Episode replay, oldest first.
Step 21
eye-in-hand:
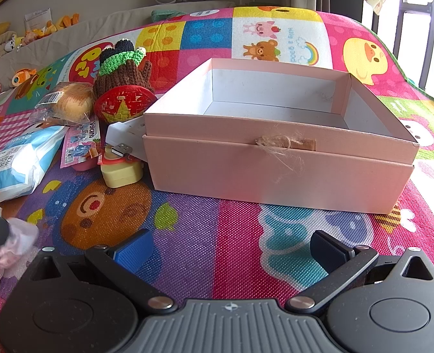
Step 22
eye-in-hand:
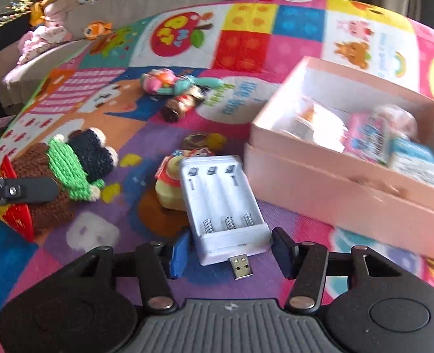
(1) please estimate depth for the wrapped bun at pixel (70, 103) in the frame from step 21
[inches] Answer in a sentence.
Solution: Seen from the camera, the wrapped bun at pixel (70, 103) in the frame from step 21 lies at a depth of 9.1 inches.
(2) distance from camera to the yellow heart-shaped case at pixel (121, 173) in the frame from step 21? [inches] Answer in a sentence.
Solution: Looking through the camera, the yellow heart-shaped case at pixel (121, 173) in the frame from step 21 is about 7.6 inches away.
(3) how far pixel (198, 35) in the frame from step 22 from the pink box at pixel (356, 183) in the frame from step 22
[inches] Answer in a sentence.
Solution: The actual distance between pixel (198, 35) in the frame from step 22 and the pink box at pixel (356, 183) in the frame from step 22 is close to 17.0 inches.
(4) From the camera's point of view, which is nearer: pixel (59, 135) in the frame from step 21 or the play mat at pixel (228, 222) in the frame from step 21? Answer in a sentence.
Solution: Out of pixel (59, 135) in the frame from step 21 and the play mat at pixel (228, 222) in the frame from step 21, closest to the camera is the play mat at pixel (228, 222) in the frame from step 21.
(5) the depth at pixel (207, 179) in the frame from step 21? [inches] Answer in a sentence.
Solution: The camera sees pixel (207, 179) in the frame from step 21 at a depth of 6.8 inches.
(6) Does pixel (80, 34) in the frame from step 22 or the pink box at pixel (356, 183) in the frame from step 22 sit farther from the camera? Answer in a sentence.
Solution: In terms of distance to the camera, between pixel (80, 34) in the frame from step 22 and the pink box at pixel (356, 183) in the frame from step 22 the larger belongs to pixel (80, 34) in the frame from step 22.
